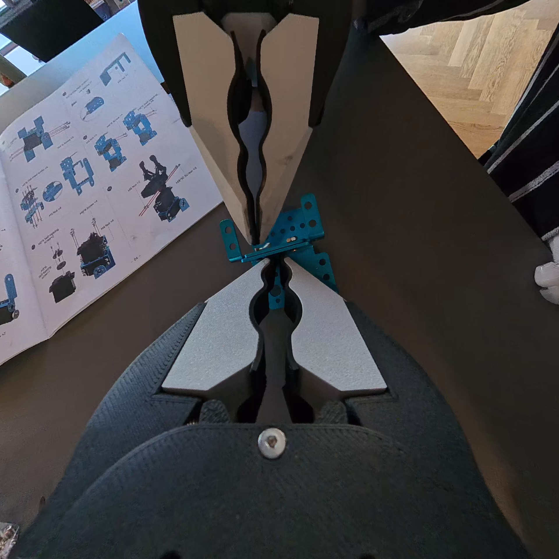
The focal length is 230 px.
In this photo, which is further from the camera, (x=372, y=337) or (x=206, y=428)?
(x=372, y=337)

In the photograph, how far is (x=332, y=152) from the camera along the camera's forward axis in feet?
0.581

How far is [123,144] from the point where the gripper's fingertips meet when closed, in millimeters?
215

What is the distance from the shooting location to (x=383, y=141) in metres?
0.169

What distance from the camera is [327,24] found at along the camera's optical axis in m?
0.101

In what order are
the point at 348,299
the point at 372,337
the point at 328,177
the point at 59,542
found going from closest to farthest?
the point at 59,542 → the point at 372,337 → the point at 348,299 → the point at 328,177

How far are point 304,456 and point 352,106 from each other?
222 mm

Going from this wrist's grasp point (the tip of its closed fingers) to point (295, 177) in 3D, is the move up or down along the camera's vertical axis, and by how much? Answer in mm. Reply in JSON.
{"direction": "up", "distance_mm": 64}

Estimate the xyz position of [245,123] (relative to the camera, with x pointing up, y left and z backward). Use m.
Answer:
(0.135, 0.029, -0.204)

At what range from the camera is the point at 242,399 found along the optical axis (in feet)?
0.248

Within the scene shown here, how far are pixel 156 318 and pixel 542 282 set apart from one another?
24.3 centimetres

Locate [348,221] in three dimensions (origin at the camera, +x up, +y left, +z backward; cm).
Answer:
(4.0, -4.8, -16.3)

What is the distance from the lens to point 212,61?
4.09 inches

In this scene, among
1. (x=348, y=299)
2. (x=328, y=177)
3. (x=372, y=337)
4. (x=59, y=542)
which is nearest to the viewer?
(x=59, y=542)

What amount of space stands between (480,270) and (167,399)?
0.168 metres

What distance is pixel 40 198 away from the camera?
246mm

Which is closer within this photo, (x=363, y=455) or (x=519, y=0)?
(x=363, y=455)

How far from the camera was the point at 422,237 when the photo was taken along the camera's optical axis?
14.8 cm

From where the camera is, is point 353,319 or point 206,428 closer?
point 206,428

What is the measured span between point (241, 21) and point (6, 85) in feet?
5.969

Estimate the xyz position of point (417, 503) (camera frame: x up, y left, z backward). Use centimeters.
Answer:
(-4.0, -2.5, -4.2)

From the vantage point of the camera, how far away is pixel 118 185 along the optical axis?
8.90 inches

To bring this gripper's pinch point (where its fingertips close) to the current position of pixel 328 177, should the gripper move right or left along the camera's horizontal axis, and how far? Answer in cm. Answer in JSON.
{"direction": "right", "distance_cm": 3.7}

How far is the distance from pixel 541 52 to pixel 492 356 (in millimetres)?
2038

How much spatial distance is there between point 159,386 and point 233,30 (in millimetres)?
158

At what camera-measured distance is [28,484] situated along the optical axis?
7.04 inches

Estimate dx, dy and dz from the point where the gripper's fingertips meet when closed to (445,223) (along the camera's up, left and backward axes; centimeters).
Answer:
(2.0, -10.4, 0.6)
